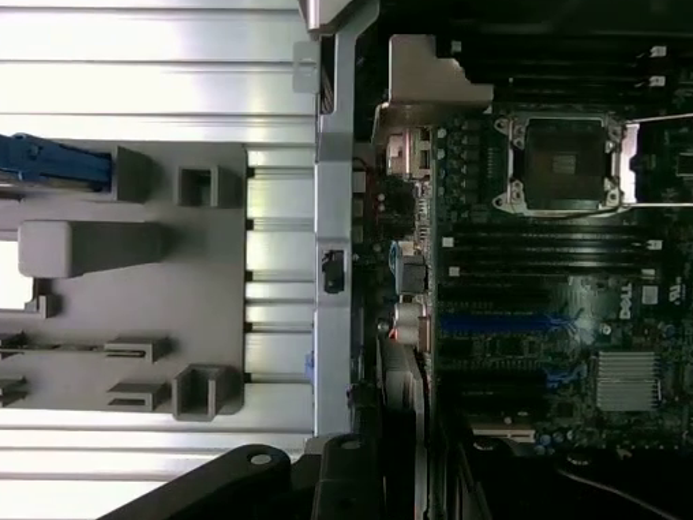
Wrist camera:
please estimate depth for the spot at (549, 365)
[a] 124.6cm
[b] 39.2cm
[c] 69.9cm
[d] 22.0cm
b
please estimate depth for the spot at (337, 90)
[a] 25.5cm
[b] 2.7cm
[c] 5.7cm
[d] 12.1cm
a
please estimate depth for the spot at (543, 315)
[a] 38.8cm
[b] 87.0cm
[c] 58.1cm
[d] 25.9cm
a
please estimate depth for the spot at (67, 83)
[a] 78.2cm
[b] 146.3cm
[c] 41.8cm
c
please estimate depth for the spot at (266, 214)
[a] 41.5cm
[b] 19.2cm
a
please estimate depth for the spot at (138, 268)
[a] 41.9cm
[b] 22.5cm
a
